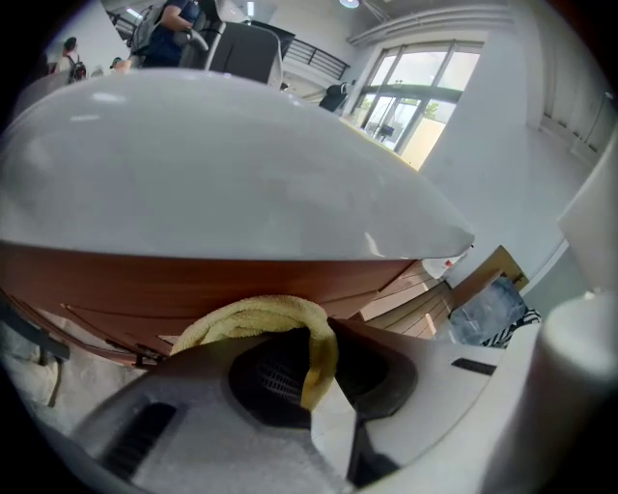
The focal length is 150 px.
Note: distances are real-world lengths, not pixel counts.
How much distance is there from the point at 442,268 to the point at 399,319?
867 mm

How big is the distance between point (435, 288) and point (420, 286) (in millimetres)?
576

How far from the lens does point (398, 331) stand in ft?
2.595

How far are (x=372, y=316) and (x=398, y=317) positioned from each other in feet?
1.181

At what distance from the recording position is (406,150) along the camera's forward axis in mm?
2375

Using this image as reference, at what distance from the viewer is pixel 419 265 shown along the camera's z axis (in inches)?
53.03

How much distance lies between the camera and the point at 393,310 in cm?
90.2

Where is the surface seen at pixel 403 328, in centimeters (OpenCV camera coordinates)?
(58.8, 54.0, 81.8)

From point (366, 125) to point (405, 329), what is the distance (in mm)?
4627

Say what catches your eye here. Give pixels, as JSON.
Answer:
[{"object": "cabinet", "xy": [194, 283]}]

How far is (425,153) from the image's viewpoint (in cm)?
202.7

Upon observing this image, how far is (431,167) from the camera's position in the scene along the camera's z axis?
1809 millimetres

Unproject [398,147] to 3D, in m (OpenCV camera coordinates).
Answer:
(1.777, -2.170, 2.503)

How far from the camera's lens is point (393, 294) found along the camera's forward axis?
34.16 inches

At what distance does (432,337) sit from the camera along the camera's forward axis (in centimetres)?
85.8
